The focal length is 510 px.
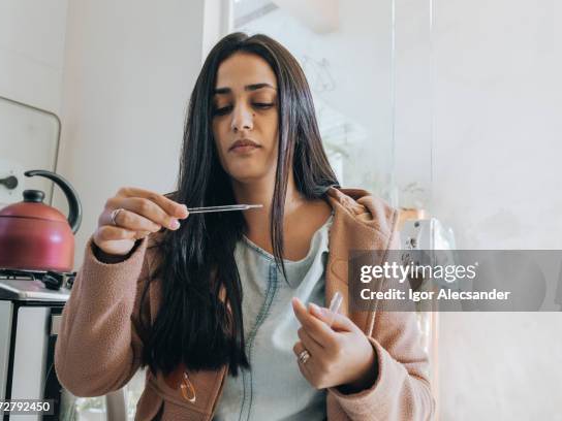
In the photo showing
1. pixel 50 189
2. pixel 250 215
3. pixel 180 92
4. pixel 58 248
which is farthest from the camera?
pixel 50 189

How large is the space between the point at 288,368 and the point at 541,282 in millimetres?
921

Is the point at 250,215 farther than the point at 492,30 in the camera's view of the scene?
No

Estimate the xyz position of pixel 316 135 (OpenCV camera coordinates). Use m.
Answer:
(0.06, -0.12, 0.82)

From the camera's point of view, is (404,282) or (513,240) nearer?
(404,282)

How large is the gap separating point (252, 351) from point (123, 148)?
3.15 feet

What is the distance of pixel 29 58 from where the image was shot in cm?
159

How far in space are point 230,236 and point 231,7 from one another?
0.82 meters

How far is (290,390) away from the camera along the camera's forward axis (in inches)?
26.9

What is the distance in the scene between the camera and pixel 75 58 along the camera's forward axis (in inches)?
65.9

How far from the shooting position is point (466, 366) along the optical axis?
4.73 ft

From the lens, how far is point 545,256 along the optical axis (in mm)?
1327

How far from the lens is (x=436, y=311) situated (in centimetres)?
142

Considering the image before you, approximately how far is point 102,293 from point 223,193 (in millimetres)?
261

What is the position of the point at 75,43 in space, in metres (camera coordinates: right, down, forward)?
(-0.67, -0.54, 1.68)

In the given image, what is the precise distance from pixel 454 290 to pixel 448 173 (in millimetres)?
346

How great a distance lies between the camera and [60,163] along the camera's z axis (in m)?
1.67

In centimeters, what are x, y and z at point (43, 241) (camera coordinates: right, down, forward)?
(-49, 6, 107)

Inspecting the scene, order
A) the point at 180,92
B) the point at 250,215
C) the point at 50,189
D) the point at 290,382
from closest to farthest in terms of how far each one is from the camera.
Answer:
the point at 290,382, the point at 250,215, the point at 180,92, the point at 50,189

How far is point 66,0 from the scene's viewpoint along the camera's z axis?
1733 mm

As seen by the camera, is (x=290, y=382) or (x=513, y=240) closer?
(x=290, y=382)

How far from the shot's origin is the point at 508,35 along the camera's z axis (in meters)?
1.46

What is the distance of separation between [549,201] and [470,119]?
327 mm
